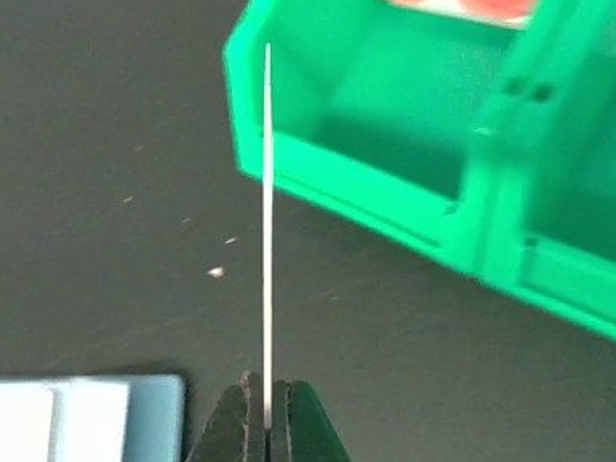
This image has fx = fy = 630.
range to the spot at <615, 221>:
25.3 cm.
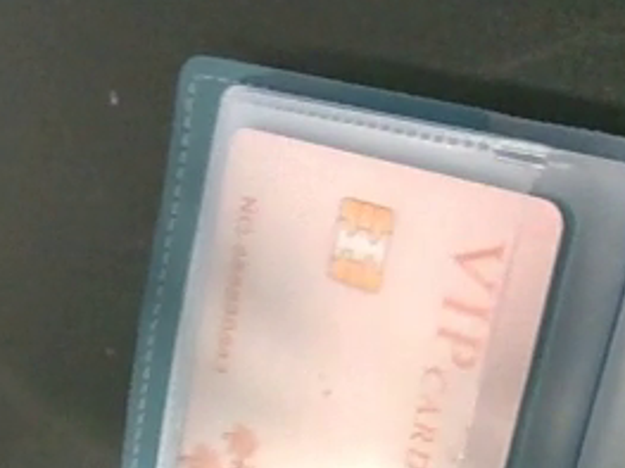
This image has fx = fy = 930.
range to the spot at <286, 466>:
13.0 cm.
